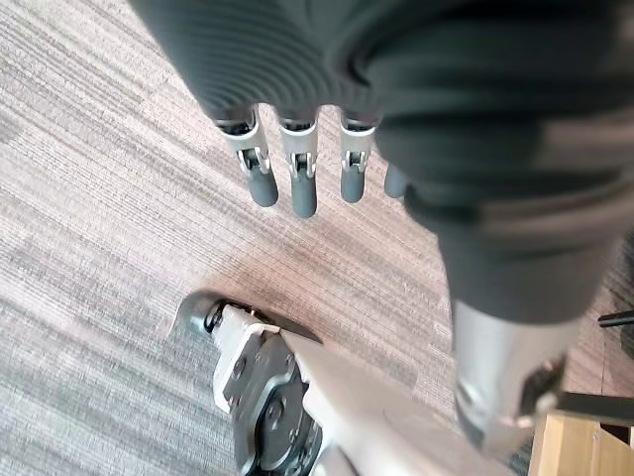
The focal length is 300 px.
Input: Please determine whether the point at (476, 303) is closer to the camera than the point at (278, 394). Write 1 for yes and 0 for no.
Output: 1
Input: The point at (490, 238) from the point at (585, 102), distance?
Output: 0.024 meters.
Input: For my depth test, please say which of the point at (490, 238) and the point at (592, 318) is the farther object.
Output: The point at (592, 318).
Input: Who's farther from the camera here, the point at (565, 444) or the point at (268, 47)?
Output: The point at (565, 444).
